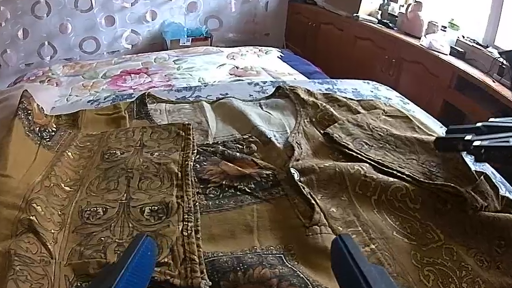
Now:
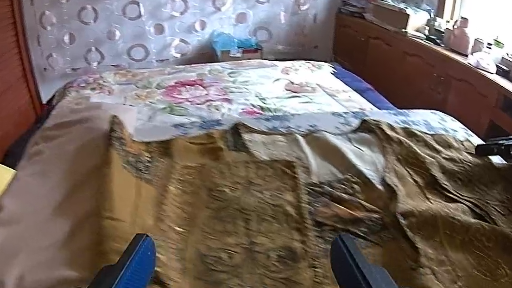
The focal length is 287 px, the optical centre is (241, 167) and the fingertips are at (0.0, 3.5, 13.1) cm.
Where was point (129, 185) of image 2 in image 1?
[28, 151]
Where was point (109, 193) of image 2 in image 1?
[5, 154]
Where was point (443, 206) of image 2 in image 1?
[354, 164]
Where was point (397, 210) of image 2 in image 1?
[294, 167]
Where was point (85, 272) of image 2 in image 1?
out of view
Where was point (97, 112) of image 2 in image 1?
[17, 91]
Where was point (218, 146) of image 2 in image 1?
[121, 115]
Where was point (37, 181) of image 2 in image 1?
out of view
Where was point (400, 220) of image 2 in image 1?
[295, 176]
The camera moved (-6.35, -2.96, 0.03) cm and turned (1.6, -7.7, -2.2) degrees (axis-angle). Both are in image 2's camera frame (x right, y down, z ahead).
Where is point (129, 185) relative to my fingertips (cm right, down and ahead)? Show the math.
In image 1: (28, 151)
Lens distortion: too large to triangulate
Depth ≈ 21.4 cm
Right of the camera ≈ -8.9 cm
Down from the camera ≈ 1.5 cm
Offset = (right, down, depth) - fingertips = (-8.9, 1.5, 21.4) - (0.0, 3.5, 13.1) = (-8.9, -2.0, 8.3) cm
Between the fingers? no
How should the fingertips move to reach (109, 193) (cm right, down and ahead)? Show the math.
In image 1: (5, 154)
Lens distortion: too large to triangulate
Depth ≈ 18.7 cm
Right of the camera ≈ -9.3 cm
Down from the camera ≈ 1.8 cm
Offset = (right, down, depth) - fingertips = (-9.3, 1.8, 18.7) - (0.0, 3.5, 13.1) = (-9.3, -1.7, 5.6) cm
Between the fingers? no
